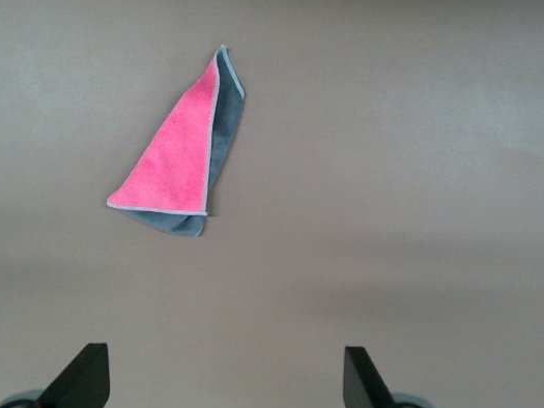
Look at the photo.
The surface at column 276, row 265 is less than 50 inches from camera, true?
yes

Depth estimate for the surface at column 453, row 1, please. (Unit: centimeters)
54.3 centimeters

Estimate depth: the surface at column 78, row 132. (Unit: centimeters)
53.6 centimeters

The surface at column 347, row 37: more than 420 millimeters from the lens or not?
yes

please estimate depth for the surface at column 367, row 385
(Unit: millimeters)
119 millimeters

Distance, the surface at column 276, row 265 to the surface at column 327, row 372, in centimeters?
18.8 centimeters

